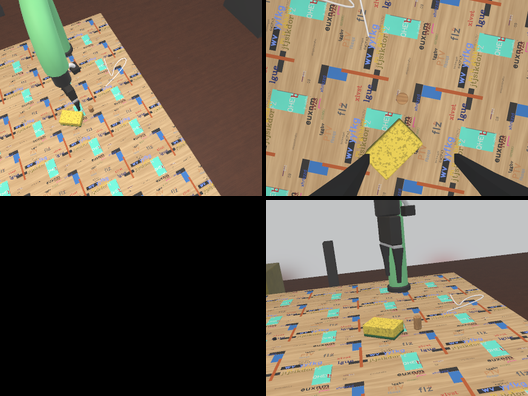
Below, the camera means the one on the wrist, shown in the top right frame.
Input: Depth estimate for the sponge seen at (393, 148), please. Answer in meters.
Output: 0.253 m.
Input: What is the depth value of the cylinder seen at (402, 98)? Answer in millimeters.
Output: 251 mm.
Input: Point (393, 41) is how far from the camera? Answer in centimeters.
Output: 28.6 cm.
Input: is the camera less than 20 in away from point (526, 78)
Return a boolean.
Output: True
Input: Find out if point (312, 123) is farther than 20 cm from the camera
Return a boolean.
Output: True
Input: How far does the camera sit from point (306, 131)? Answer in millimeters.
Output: 285 mm.
